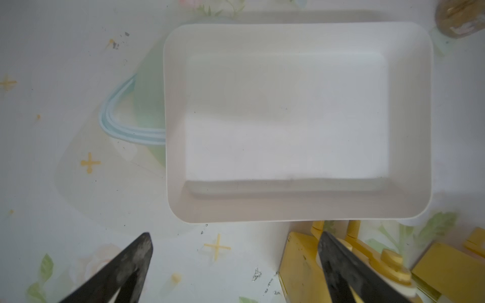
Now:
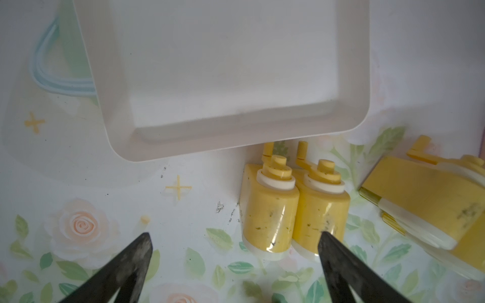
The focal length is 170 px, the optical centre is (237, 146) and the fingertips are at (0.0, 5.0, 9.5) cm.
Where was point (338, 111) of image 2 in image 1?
[389, 191]
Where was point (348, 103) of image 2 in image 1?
[402, 185]
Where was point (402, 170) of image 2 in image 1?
[463, 266]
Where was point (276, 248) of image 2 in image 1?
out of view
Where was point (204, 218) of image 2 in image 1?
[239, 285]
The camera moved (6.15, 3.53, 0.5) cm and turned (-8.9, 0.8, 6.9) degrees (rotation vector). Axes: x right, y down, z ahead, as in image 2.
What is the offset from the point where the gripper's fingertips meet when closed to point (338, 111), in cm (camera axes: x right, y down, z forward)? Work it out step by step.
Same point in image 1: (389, 191)
Lens distortion: small
With the camera's turn undone = (389, 191) rotated by (8.9, -0.8, -6.9) degrees = (384, 146)
Disparity in x = 384 − 338 = 46 px
Pixels from centre = 384 − 237 = 147 px
Depth = (focal length × move right − pixels from centre × move ahead) ÷ disparity = (170 × 6.15 − 147 × 0.5) ÷ 46 = (1045.5 − 73.5) ÷ 46 = 972 ÷ 46 = 21.1 cm
Right of the camera ≈ 12.4 cm
Down from the camera ≈ -4.1 cm
Offset = (right, down, depth) − fingertips = (12.4, -4.1, 21.1) − (0.0, 5.0, 9.5) = (12.4, -9.1, 11.6) cm
Would the fingertips close on that exact spot? no
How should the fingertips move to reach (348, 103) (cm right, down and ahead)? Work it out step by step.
Same point in image 1: (402, 185)
Lens distortion: small
With the camera's turn undone = (402, 185) rotated by (8.9, -0.8, -6.9) degrees = (397, 138)
Disparity in x = 397 − 348 = 49 px
Pixels from centre = 397 − 237 = 160 px
Depth = (focal length × move right − pixels from centre × move ahead) ÷ disparity = (170 × 6.15 − 160 × 0.5) ÷ 49 = (1045.5 − 80) ÷ 49 = 965.5 ÷ 49 = 19.7 cm
Right of the camera ≈ 12.9 cm
Down from the camera ≈ -4.7 cm
Offset = (right, down, depth) − fingertips = (12.9, -4.7, 19.7) − (0.0, 5.0, 9.5) = (12.9, -9.7, 10.2) cm
Would the fingertips close on that exact spot? no
